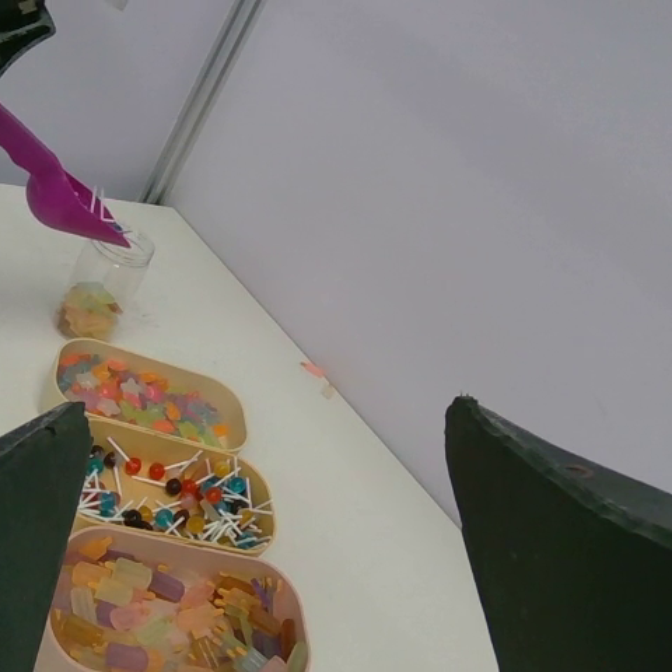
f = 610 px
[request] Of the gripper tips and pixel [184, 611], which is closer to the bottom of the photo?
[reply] Pixel [184, 611]
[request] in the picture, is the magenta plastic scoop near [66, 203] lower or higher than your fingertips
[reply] Higher
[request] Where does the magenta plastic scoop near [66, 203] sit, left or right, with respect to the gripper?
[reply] Left
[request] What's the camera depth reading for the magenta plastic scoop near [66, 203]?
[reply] Approx. 484 mm
